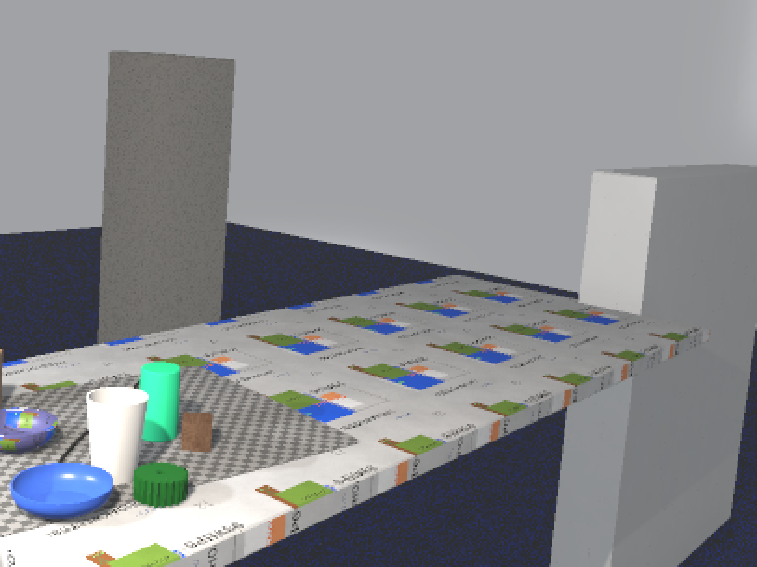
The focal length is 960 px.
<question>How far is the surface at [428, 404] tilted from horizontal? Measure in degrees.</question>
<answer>0 degrees</answer>
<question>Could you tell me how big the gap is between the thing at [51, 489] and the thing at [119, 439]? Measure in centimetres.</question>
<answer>1.2 cm</answer>
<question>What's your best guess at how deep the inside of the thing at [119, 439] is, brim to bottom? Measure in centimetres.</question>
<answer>7.4 cm</answer>
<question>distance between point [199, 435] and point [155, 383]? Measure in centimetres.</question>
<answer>7.3 cm</answer>
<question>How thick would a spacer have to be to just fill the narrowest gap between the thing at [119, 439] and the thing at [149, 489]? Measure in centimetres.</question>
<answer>1.4 cm</answer>
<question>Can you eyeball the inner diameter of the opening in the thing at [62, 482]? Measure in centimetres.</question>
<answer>8.8 cm</answer>
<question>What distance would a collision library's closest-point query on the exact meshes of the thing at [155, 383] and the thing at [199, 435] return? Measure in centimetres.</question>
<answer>0.8 cm</answer>
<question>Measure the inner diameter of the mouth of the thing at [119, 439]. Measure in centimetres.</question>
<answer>5.5 cm</answer>
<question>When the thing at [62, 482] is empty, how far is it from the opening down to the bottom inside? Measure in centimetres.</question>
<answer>2.1 cm</answer>
